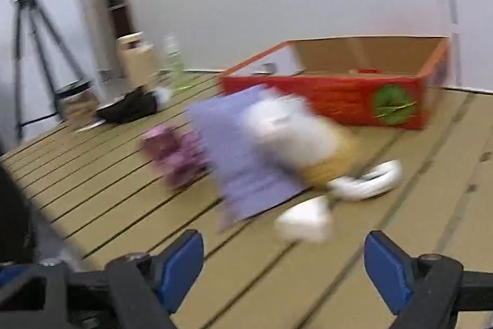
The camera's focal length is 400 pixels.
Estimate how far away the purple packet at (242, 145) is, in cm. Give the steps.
Physical size ≈ 13.2 cm
Edge pixels: (223, 95), (267, 210)
Apparent size = √((267 - 223)² + (210 - 95)²) = 123 px
Distance = focal length · physical size / apparent size = 400 · 13.2 / 123 = 42.9 cm
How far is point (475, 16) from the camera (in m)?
1.427
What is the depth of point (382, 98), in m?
0.477
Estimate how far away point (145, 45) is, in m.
0.871
